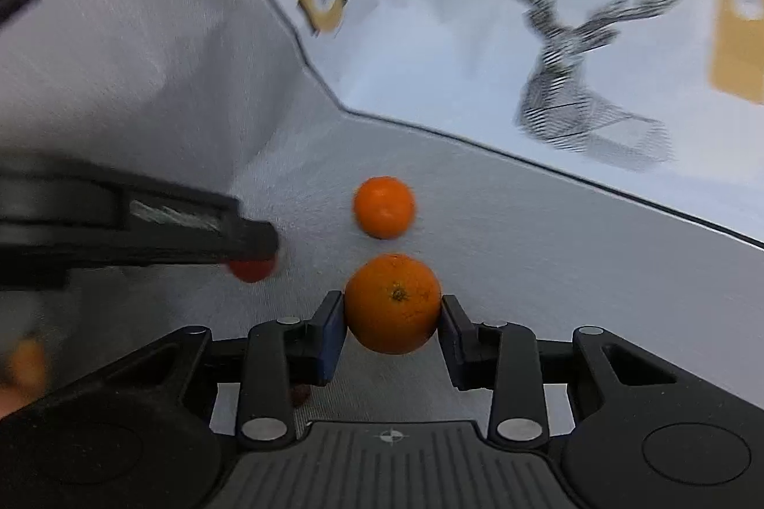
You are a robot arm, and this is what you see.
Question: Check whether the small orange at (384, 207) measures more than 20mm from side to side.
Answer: yes

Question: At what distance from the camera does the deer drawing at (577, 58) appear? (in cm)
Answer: 31.8cm

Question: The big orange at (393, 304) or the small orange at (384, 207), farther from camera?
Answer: the small orange

